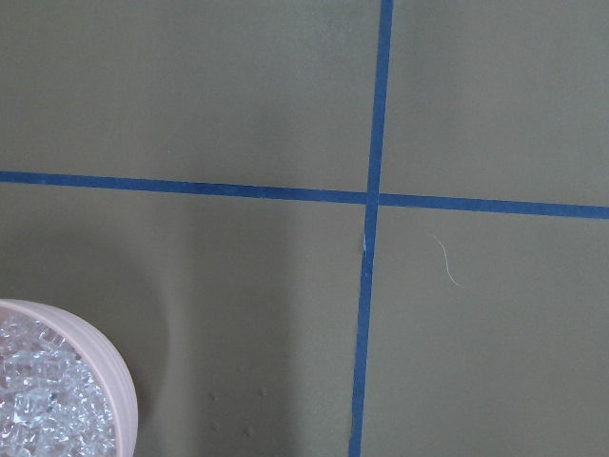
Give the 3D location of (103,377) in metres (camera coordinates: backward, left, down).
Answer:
(-0.289, 0.133, 0.099)

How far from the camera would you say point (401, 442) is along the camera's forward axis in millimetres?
373

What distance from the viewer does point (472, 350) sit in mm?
369

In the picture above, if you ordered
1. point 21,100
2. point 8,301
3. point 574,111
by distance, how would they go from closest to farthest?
point 8,301, point 574,111, point 21,100

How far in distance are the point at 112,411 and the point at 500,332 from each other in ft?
0.99

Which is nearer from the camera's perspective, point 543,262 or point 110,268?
point 543,262

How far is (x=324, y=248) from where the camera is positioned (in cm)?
37.5

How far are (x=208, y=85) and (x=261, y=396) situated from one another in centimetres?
27.3

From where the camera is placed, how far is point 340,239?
37.4 centimetres

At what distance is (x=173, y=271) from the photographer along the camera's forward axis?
384mm

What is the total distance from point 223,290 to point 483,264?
0.22 m

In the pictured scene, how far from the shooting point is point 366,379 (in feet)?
1.23

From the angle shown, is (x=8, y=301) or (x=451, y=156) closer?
(x=8, y=301)

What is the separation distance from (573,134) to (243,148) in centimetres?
27.4

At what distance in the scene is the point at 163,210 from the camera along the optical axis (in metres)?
0.38

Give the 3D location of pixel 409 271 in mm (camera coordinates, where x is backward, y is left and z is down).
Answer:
(-371, -88, 38)

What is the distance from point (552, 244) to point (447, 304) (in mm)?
99

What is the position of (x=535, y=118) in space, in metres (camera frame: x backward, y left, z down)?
(-0.362, -0.189, -0.089)

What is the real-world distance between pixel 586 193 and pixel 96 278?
42.3 cm

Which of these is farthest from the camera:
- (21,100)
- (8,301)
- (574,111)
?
(21,100)

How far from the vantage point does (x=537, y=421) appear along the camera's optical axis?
366 mm

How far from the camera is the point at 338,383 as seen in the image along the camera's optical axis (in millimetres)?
376
